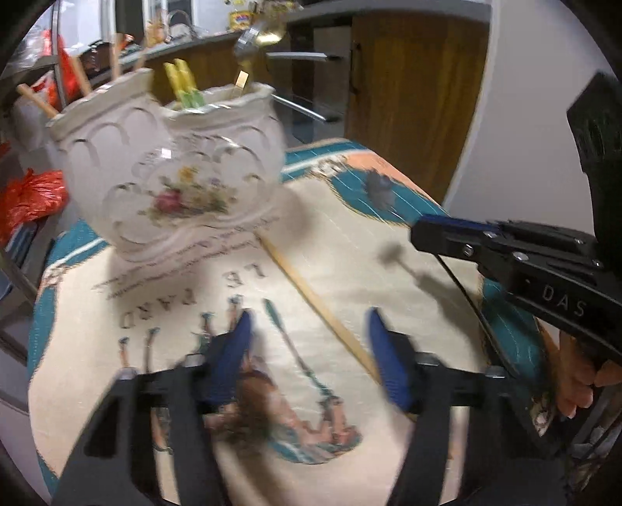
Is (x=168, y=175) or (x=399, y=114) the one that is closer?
(x=168, y=175)

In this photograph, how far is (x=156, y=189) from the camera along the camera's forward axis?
0.125m

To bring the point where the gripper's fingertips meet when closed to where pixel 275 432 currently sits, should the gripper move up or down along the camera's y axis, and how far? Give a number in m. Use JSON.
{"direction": "down", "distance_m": 0.050}

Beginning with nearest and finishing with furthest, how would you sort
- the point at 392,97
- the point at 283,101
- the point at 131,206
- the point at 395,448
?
1. the point at 395,448
2. the point at 131,206
3. the point at 392,97
4. the point at 283,101

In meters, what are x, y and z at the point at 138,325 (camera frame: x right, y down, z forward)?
(-0.111, 0.046, 0.123)

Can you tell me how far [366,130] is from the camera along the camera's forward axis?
568 millimetres

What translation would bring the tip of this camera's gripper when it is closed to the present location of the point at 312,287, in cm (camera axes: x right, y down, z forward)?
(0.3, -1.5, 1.8)

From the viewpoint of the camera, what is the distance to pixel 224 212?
0.164 m

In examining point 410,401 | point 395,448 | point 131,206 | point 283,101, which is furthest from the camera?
point 283,101

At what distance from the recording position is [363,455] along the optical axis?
8.3 centimetres

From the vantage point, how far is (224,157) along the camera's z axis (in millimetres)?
130

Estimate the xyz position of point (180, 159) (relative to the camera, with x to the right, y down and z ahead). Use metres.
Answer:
(-0.079, -0.059, 0.125)

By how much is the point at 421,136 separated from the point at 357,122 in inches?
9.04

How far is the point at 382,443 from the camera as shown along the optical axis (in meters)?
0.086

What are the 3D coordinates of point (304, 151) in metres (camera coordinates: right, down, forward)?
(-0.004, -0.123, 0.264)

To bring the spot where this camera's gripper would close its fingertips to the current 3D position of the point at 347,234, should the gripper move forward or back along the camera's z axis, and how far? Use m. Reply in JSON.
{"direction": "forward", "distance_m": 0.047}

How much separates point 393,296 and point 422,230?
0.149 feet

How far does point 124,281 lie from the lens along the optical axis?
14.4 centimetres

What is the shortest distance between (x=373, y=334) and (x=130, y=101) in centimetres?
18.6

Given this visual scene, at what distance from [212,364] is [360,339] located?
81 millimetres

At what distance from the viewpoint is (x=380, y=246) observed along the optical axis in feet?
0.558

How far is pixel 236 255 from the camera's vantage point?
0.164 m

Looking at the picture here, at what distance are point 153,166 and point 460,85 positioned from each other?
46.6 cm

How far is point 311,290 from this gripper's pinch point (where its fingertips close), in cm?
2.1

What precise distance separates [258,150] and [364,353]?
0.136 metres

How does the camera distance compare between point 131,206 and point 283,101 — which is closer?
point 131,206

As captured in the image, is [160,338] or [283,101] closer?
[160,338]
